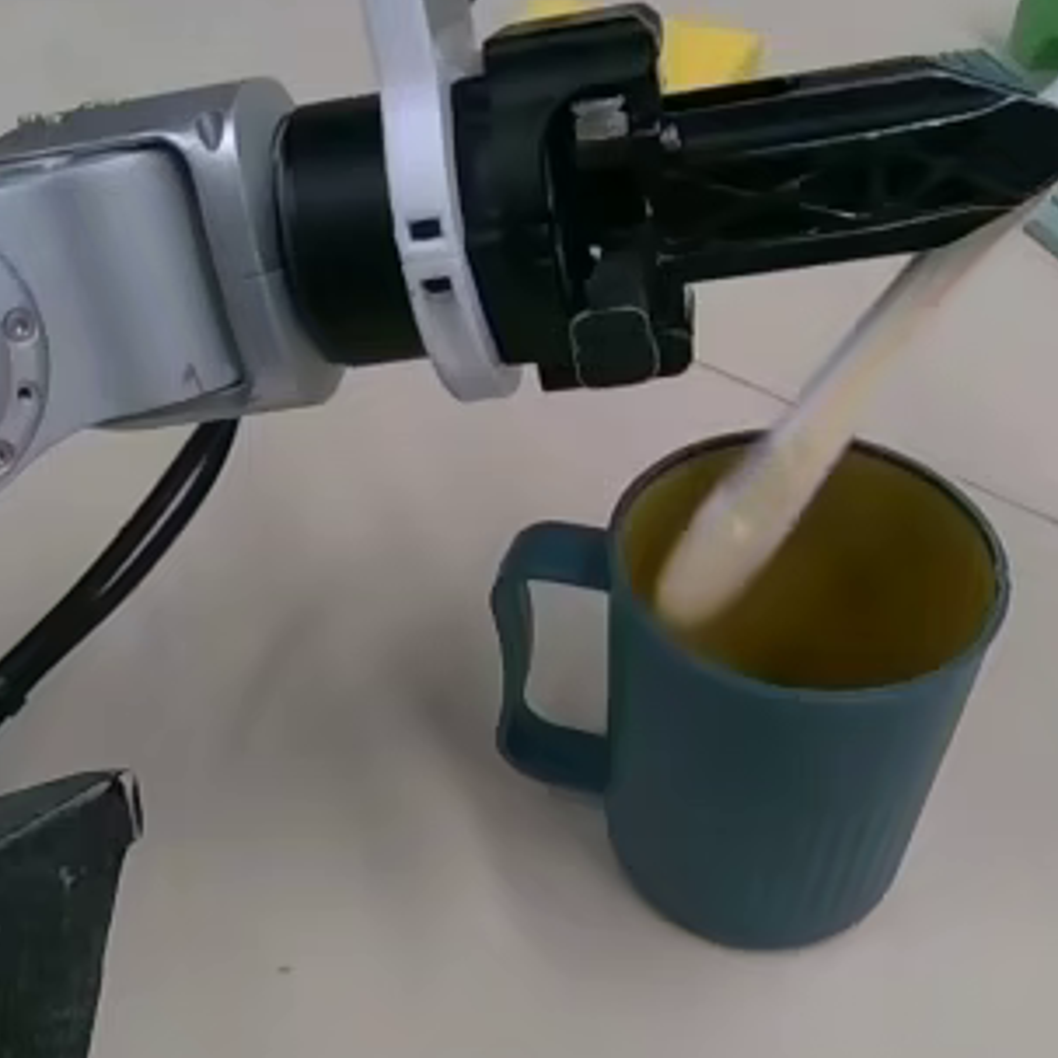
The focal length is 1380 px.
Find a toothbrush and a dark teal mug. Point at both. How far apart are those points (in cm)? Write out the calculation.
Toothbrush: at (752, 515), depth ≈ 26.3 cm
Dark teal mug: at (766, 759), depth ≈ 26.2 cm
Gap in the image plane ≈ 4.7 cm
Depth gap = 26.3 − 26.2 = 0.1 cm
Straight-line distance = √(gap in the image plane² + depth gap²) = √(4.7² + 0.1²) = 4.7 cm
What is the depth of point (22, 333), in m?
0.226
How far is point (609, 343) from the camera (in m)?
0.241
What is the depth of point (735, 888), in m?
0.295
